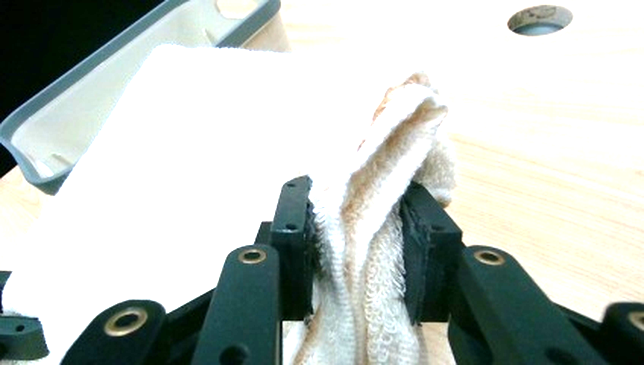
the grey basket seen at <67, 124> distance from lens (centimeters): 36.0
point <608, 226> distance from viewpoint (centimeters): 17.6
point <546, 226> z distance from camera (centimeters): 18.6
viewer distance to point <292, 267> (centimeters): 7.4
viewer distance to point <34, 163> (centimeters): 28.7
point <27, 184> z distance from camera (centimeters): 41.7
